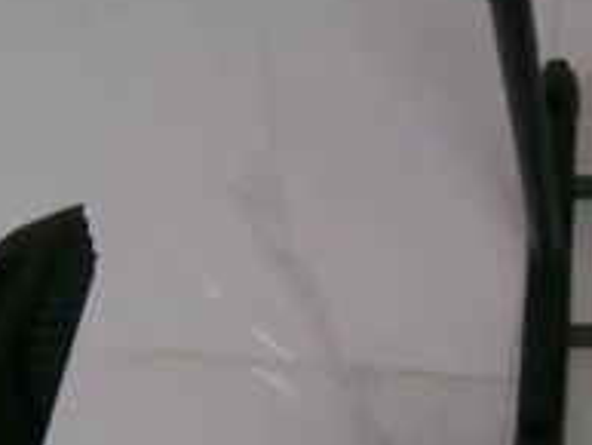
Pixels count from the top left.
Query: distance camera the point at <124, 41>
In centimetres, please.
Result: 109 cm
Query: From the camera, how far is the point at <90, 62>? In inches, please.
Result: 43 in
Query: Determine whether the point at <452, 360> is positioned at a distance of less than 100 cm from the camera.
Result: yes
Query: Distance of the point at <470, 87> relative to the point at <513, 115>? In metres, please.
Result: 0.31 m
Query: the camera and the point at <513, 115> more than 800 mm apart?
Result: no
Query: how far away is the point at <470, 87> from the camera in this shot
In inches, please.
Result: 37 in
